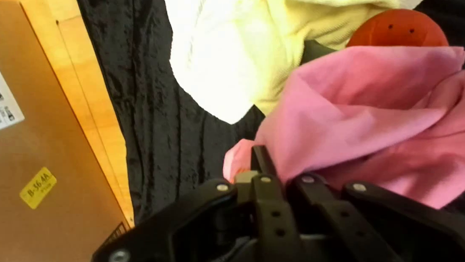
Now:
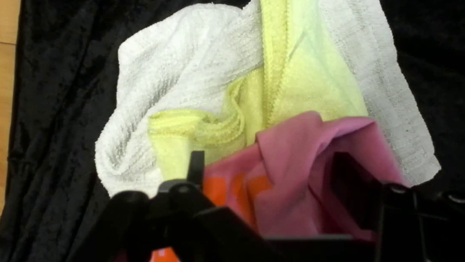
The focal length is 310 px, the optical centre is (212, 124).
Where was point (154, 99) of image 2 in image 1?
[199, 9]
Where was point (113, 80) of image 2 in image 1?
[163, 9]
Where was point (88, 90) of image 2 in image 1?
[147, 27]
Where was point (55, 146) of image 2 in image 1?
[141, 80]
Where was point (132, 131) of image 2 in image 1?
[192, 41]
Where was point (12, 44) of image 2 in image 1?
[78, 16]
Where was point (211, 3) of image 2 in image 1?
out of view
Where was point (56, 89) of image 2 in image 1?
[124, 36]
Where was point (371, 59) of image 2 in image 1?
out of view
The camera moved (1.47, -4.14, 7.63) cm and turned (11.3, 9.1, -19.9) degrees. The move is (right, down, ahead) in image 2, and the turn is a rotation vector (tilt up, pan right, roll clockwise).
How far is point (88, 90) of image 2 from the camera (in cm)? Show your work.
Same point in image 1: (147, 27)
Lens distortion: small
Corrected for the turn = (147, 27) rotated by (-11.3, -9.1, 19.9) degrees = (126, 63)
Shift in x = 126 - 88 = 38 px
Pixels from centre = 126 - 212 = -86 px
Depth = (focal length · move right - pixels from centre · move ahead) / shift = (310 · 1.47 - (-86) · 7.63) / 38 = (455.7 - (-656.18)) / 38 = 1111.88 / 38 = 29.3 cm
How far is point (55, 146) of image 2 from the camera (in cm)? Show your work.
Same point in image 1: (141, 80)
Lens distortion: small
Corrected for the turn = (141, 80) rotated by (-11.3, -9.1, 19.9) degrees = (99, 109)
Shift in x = 99 - 55 = 44 px
Pixels from centre = 99 - 212 = -113 px
Depth = (focal length · move right - pixels from centre · move ahead) / shift = (310 · 1.47 - (-113) · 7.63) / 44 = (455.7 - (-862.19)) / 44 = 1317.89 / 44 = 30.0 cm
